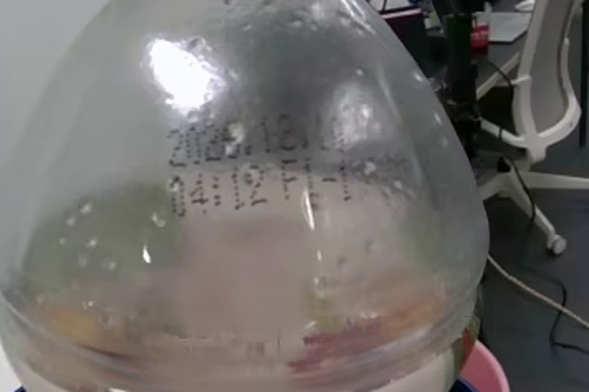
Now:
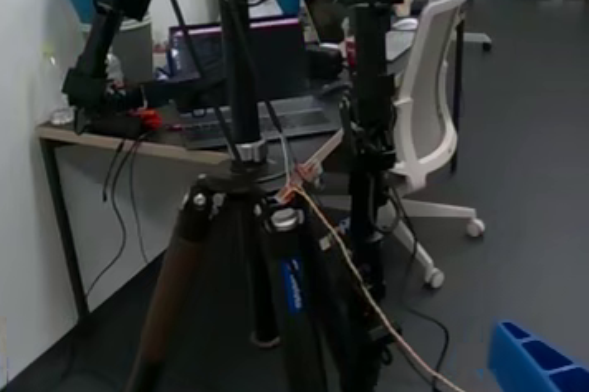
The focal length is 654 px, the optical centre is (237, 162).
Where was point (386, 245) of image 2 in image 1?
[510, 215]
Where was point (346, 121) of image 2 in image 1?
[444, 98]
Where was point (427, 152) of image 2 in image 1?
[548, 127]
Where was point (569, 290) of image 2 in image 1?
out of view
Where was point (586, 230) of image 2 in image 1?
out of view
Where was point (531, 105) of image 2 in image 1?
out of view
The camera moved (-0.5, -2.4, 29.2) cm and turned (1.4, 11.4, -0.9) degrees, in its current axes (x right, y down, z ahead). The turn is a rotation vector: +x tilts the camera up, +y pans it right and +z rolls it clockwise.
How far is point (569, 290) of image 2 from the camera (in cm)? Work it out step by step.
Same point in image 1: out of view, so can't triangulate
Estimated depth ≈ 202.4 cm
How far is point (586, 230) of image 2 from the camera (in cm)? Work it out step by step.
Same point in image 1: out of view, so can't triangulate
Estimated depth ≈ 232.3 cm
